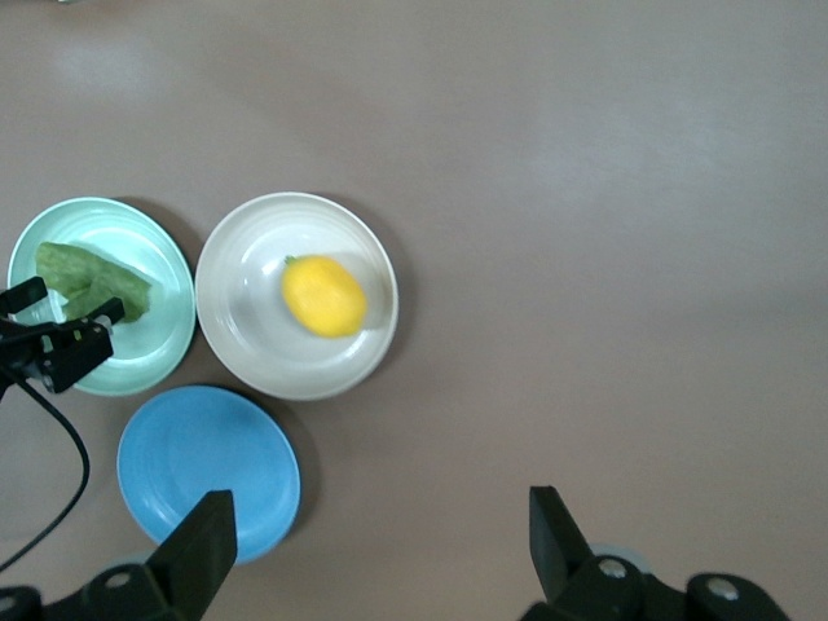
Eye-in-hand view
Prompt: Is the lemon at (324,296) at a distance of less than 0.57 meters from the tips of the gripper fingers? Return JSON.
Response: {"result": true}

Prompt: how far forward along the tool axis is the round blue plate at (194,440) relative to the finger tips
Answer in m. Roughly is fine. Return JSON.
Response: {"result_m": 0.34}

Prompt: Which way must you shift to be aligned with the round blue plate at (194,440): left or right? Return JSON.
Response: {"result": "left"}

